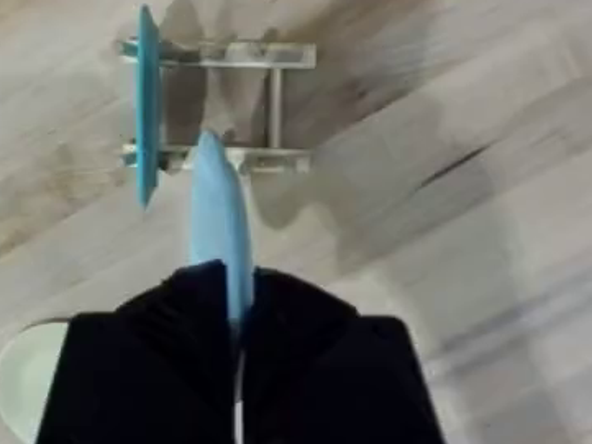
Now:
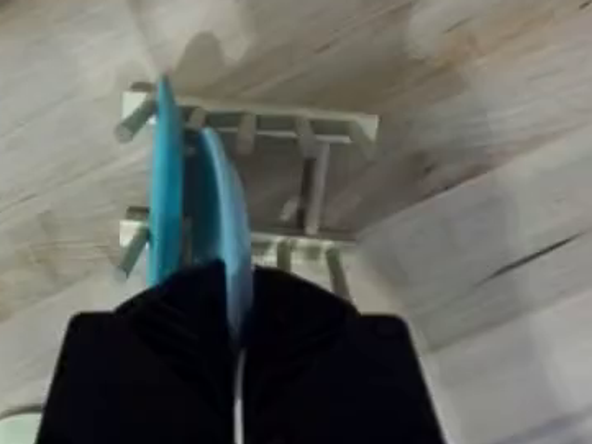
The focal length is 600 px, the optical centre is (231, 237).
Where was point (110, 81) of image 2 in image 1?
[112, 36]
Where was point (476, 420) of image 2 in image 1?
[428, 316]
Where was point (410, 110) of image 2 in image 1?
[342, 47]
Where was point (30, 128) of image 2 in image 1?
[52, 77]
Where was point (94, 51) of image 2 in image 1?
[100, 14]
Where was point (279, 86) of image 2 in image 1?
[240, 33]
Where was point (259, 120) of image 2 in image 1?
[224, 56]
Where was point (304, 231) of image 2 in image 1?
[269, 148]
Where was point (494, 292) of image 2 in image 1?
[427, 198]
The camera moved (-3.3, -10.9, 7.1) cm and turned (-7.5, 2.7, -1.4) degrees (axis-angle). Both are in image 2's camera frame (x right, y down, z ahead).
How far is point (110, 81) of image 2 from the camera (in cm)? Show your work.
Match in image 1: (112, 36)
Lens distortion: small
Corrected for the turn = (112, 36) rotated by (7.5, -2.7, 1.4) degrees = (81, -62)
Disparity in y = -62 - 81 = -143 px
Pixels from centre = -62 - 237 = -299 px
Depth = (focal length * move down - pixels from centre * move ahead) / disparity = (600 * (-10.9) - (-299) * 7.1) / (-143) = (-6540 - (-2122.9)) / (-143) = -4417.1 / (-143) = 30.9 cm
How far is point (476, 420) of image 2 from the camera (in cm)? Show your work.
Match in image 1: (428, 316)
Lens distortion: small
Corrected for the turn = (428, 316) rotated by (7.5, -2.7, 1.4) degrees = (395, 241)
Disparity in y = 241 - 420 = -179 px
Pixels from centre = 241 - 237 = 4 px
Depth = (focal length * move down - pixels from centre * move ahead) / disparity = (600 * (-10.9) - 4 * 7.1) / (-179) = (-6540 - 28.4) / (-179) = -6568.4 / (-179) = 36.7 cm
